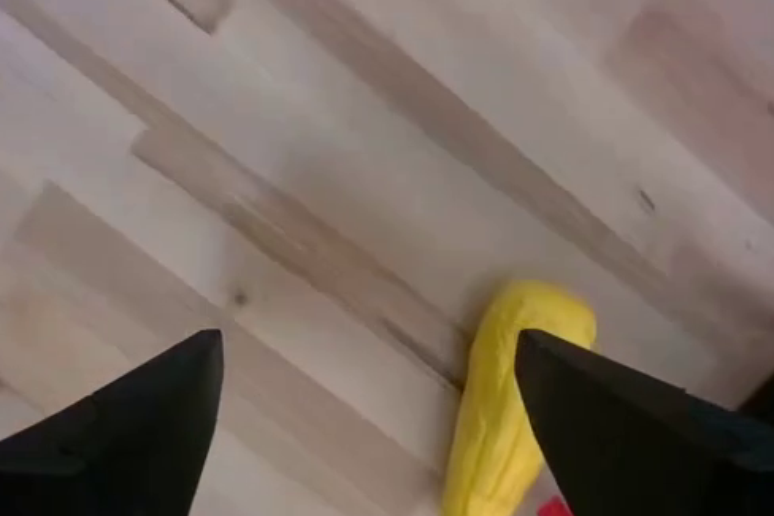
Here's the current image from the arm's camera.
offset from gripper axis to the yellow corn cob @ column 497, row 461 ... 2in to the right and 3in down
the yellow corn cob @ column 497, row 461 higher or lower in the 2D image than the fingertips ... lower
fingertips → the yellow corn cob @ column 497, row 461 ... 5in
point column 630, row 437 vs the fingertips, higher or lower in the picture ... lower
